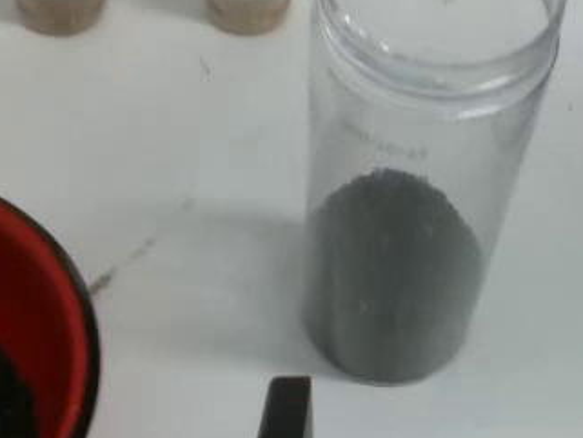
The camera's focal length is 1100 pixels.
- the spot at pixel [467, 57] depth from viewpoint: 28 cm
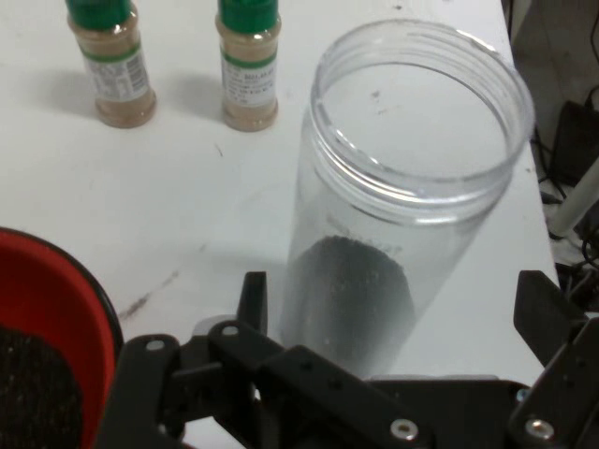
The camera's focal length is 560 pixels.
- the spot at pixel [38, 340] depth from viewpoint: 28 cm
